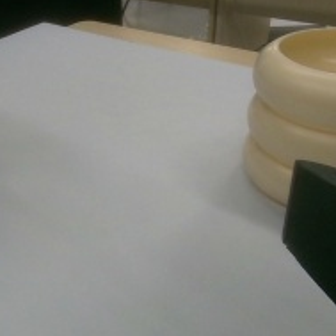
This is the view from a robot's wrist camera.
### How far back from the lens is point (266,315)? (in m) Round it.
approximately 0.22m

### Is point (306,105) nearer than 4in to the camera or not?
nope

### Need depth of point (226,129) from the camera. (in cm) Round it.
approximately 37cm

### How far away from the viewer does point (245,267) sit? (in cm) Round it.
approximately 24cm

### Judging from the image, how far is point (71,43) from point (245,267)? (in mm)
approximately 421mm

